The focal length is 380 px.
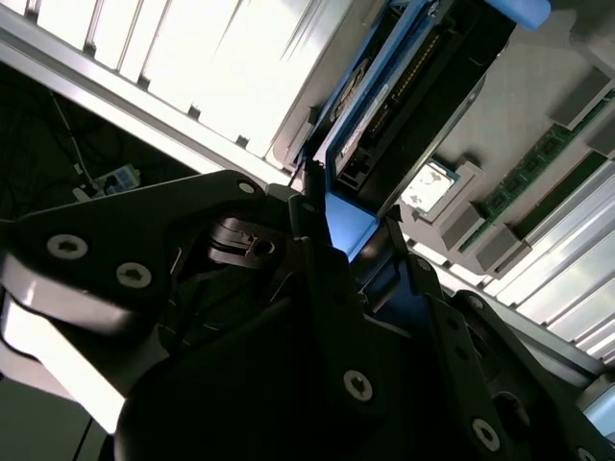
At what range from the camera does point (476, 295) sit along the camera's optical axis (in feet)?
0.408

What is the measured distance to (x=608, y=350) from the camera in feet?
1.184

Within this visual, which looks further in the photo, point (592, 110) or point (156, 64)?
point (156, 64)

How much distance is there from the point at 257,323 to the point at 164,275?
20 mm

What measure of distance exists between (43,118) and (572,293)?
4.434 ft

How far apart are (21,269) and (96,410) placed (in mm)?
27

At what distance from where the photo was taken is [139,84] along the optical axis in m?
0.269

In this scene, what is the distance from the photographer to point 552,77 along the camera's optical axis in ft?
0.795

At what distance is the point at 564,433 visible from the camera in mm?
82

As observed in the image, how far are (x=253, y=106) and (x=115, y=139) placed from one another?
1049mm

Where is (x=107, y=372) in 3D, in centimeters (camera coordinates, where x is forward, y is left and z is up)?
(6.2, 3.3, -2.4)

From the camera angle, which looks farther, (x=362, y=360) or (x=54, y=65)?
(x=54, y=65)

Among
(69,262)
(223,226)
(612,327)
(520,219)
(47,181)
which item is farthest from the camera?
(47,181)

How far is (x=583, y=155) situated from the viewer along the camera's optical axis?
0.264 meters

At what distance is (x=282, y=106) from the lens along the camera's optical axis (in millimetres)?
269

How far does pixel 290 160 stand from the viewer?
27.8 centimetres

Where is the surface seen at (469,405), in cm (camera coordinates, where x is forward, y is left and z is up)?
(7.2, -3.1, -3.4)

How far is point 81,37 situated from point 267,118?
135mm

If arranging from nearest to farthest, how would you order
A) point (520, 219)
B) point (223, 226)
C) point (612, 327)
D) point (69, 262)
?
point (69, 262)
point (223, 226)
point (520, 219)
point (612, 327)

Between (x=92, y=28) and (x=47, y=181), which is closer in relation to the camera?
(x=92, y=28)

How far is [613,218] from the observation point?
11.57 inches

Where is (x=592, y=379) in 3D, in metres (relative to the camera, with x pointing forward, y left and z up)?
(0.383, -0.292, -0.154)

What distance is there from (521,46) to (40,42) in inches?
12.46
